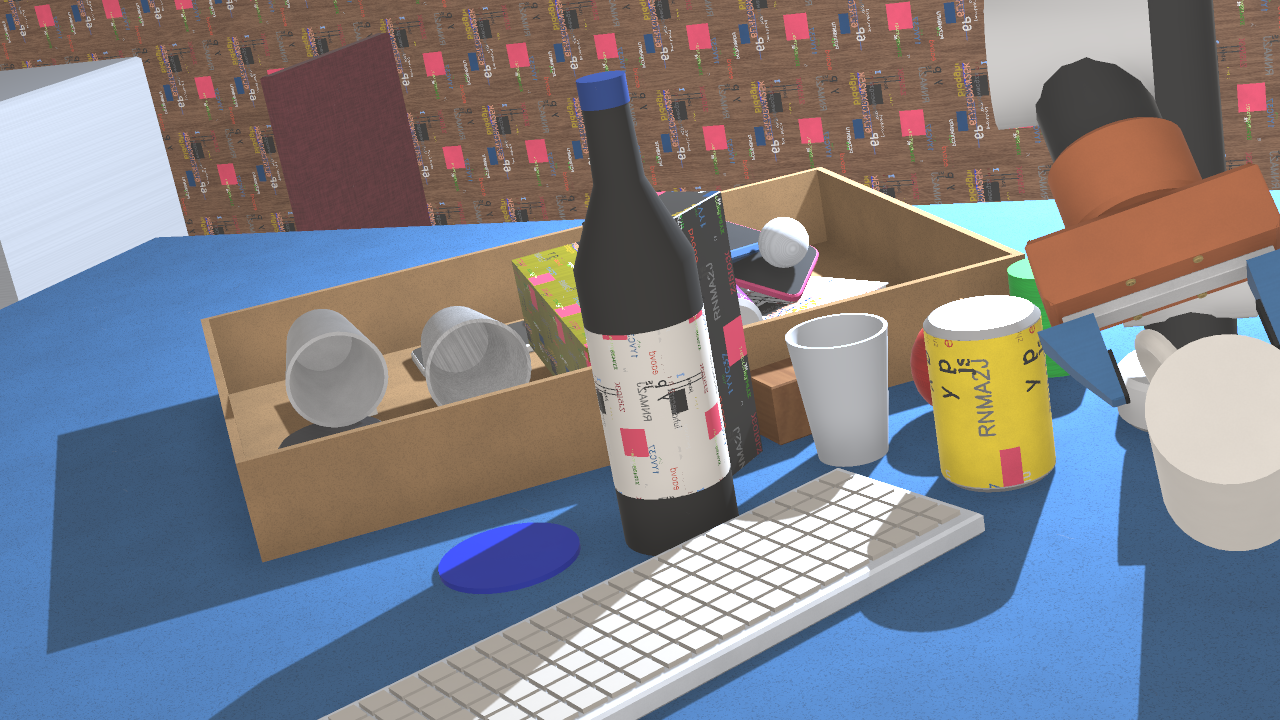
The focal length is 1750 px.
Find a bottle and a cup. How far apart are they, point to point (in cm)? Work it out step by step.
Bottle: pixel (647, 340), depth ≈ 106.1 cm
Cup: pixel (844, 385), depth ≈ 116.5 cm
Gap across the image ≈ 13.5 cm
Depth gap = 116.5 - 106.1 = 10.4 cm
Total distance = √(gap across the image² + depth gap²) = √(13.5² + 10.4²) = 17.0 cm
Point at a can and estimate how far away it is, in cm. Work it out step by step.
Location: (990, 393)
Opposite edges: (979, 296), (1000, 491)
Size in pixels = √((1000 - 979)² + (491 - 296)²) = 196 px
Actual size ≈ 12.5 cm
Distance from the camera = focal length × actual size / size in pixels = 1750 × 12.5 / 196 = 111.6 cm
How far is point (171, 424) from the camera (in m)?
1.53
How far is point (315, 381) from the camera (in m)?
1.38
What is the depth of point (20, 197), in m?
2.26
